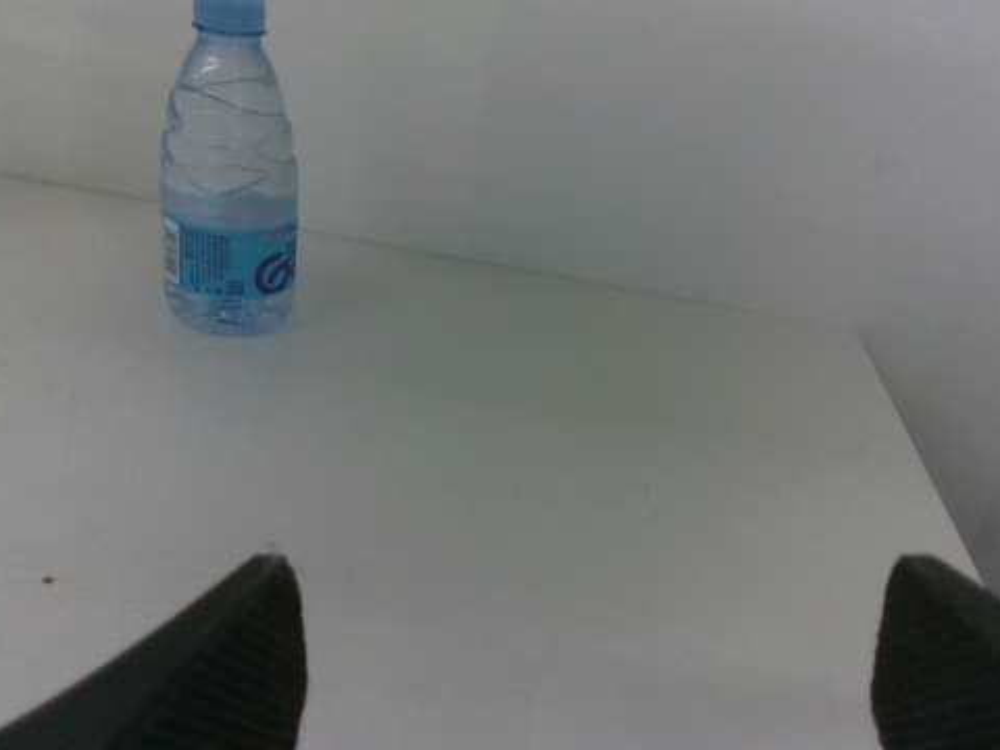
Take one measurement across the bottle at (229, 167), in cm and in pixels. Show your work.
True size ~ 6.2 cm
Endpoints: (163, 167), (294, 167)
Size in the image = 294 - 163 = 131 px
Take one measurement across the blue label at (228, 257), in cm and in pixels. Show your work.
True size ~ 3.6 cm
Endpoints: (225, 297), (230, 231)
Size in the image = sqrt((230 - 225)**2 + (297 - 231)**2) = 66 px
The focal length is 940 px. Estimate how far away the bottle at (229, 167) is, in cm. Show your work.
Depth = focal length * true size / size in the image = 940 * 6.2 / 131 = 44.5 cm
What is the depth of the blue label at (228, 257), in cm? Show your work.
Depth = focal length * true size / size in the image = 940 * 3.6 / 66 = 51.3 cm
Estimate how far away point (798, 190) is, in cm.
62.0
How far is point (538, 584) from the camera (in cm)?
37.8
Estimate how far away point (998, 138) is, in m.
0.597
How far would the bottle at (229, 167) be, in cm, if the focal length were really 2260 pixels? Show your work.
Depth = focal length * true size / size in the image = 2260 * 6.2 / 131 = 107.0 cm
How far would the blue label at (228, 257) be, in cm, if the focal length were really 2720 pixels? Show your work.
Depth = focal length * true size / size in the image = 2720 * 3.6 / 66 = 148.4 cm
